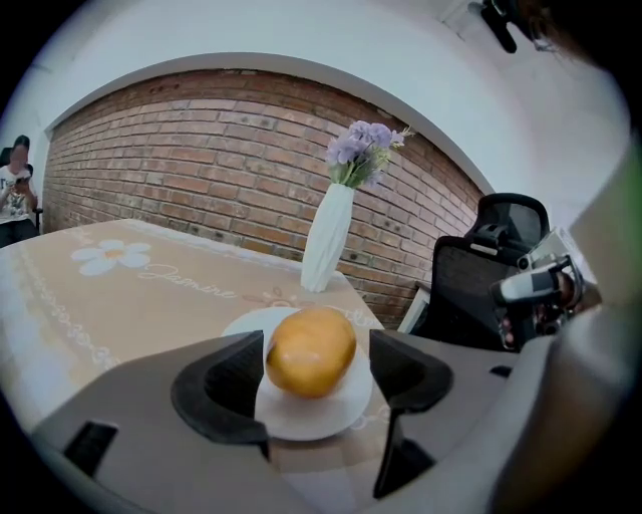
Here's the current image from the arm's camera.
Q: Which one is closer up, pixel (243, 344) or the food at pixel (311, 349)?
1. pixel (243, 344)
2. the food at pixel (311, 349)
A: 1.
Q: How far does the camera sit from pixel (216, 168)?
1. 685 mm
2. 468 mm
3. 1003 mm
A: 2.
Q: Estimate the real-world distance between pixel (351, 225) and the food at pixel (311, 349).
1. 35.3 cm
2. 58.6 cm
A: 2.
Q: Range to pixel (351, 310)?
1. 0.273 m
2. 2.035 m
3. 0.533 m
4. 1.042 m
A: 1.
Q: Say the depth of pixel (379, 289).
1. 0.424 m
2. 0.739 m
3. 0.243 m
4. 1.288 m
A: 2.
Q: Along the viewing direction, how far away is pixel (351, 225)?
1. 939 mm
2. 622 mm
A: 2.
